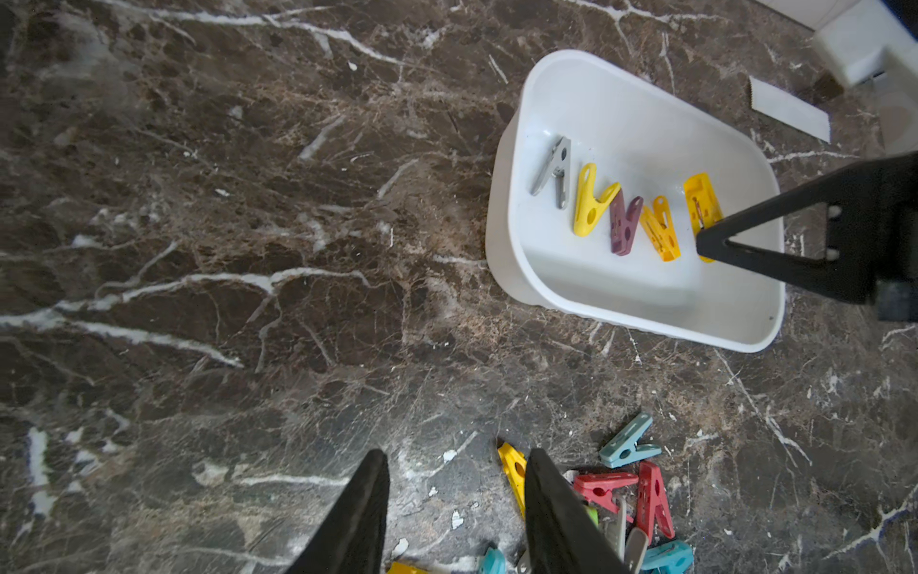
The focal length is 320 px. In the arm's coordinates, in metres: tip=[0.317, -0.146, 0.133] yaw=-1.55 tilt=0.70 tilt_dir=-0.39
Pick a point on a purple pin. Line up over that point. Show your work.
Purple pin: pixel (623, 220)
Spot straight below the gripper: (393, 400)
Offset right in the picture ~ 0.187 m
Offset up in the picture ~ 0.130 m
Picture right, in the arm's axes = (cos(yaw), sin(yaw)) = (cos(-1.55), sin(-1.55)) = (0.021, -1.000)
Picture up, in the arm's axes = (-sin(yaw), cos(yaw)) = (1.000, 0.021)
Move = offset right * picture right + offset up * picture up = 0.187 * (0.021, -1.000) + 0.130 * (1.000, 0.021) = (0.134, -0.184) m
Goal = tip + move = (0.317, -0.146) + (0.134, -0.184) = (0.451, -0.330) m
Length of the move = sqrt(0.134**2 + (-0.184)**2) = 0.228 m
Lined up before the move (within 0.02 m)? 0.228 >= 0.02, so no
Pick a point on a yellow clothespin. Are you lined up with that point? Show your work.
Yellow clothespin: pixel (703, 202)
Spot straight below the gripper: (393, 400)
Offset right in the picture ~ 0.193 m
Offset up in the picture ~ 0.122 m
Picture right, in the arm's axes = (cos(yaw), sin(yaw)) = (cos(-1.55), sin(-1.55)) = (0.021, -1.000)
Picture up, in the arm's axes = (-sin(yaw), cos(yaw)) = (1.000, 0.021)
Move = offset right * picture right + offset up * picture up = 0.193 * (0.021, -1.000) + 0.122 * (1.000, 0.021) = (0.126, -0.190) m
Goal = tip + move = (0.317, -0.146) + (0.126, -0.190) = (0.443, -0.336) m
Length of the move = sqrt(0.126**2 + (-0.190)**2) = 0.228 m
Lined up (within 0.02 m)? 0.228 >= 0.02, so no
